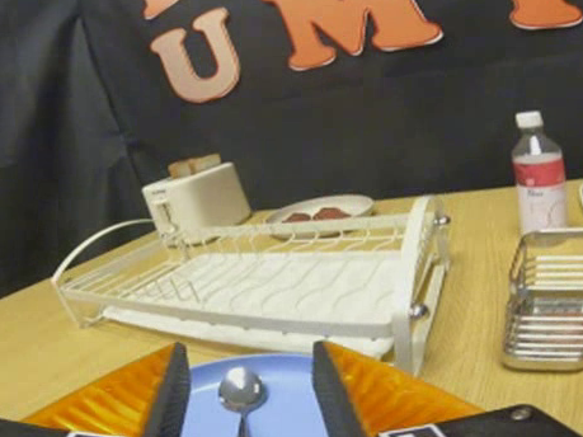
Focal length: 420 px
3D distance between pixel 189,141 and pixel 29,151: 44 centimeters
pixel 111,92 distance to camera: 106 centimeters
pixel 388,344 distance from lens: 27 centimeters
range to pixel 404,48: 69 centimeters
